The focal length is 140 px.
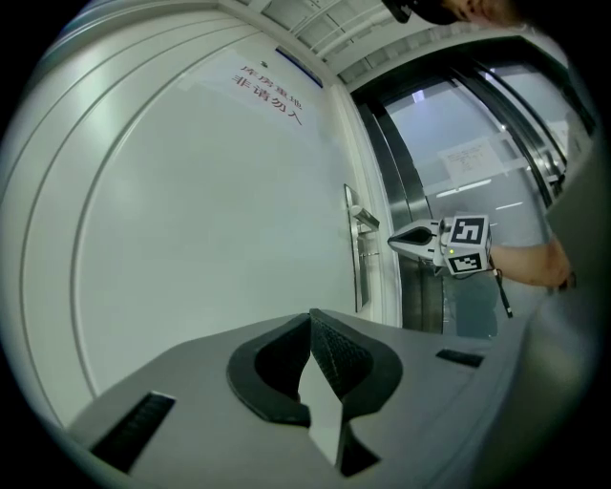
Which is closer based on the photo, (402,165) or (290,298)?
(290,298)

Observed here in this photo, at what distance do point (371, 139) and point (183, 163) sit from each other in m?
1.021

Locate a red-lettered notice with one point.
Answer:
(269, 96)

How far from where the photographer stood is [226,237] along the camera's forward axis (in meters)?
0.147

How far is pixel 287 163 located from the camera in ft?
0.777

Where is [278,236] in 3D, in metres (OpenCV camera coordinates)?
(-0.041, -0.009, 0.198)

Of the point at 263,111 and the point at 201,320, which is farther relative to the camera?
the point at 263,111

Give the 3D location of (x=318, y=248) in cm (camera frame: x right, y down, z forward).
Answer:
(1.9, 1.1, 25.3)

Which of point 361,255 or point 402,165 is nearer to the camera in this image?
point 361,255

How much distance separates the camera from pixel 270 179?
20.4 cm

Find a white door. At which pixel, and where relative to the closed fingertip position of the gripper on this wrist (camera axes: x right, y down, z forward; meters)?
(192,230), offset (-0.124, -0.065, 0.012)

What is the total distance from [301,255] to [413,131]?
1.119 m

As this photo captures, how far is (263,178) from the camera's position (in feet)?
0.638

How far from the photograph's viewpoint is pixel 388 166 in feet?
2.279

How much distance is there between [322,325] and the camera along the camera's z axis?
87 mm

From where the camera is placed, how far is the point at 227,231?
0.149m

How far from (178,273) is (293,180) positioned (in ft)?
0.708

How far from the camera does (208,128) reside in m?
0.140

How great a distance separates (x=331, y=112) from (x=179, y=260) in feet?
2.293
